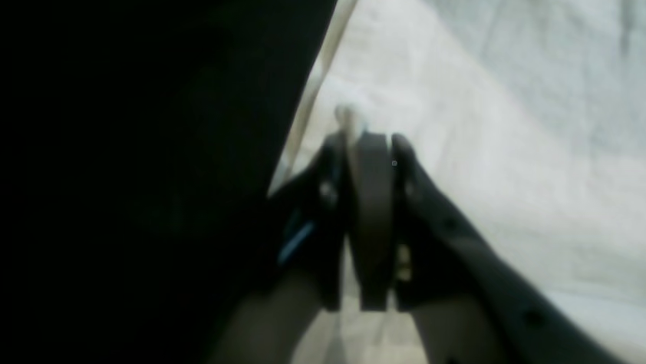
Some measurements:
point (x=231, y=145) observed depth: 0.198 m
the T-shirt at (x=593, y=130) depth (from camera): 0.175 m
measured depth of point (x=350, y=70): 0.196 m
point (x=470, y=273) camera depth: 0.071 m
sensor-to-point (x=255, y=186) distance: 0.193 m
depth reading for point (x=229, y=145): 0.199 m
viewer distance to point (x=487, y=14): 0.192 m
distance from camera to point (x=389, y=20): 0.198 m
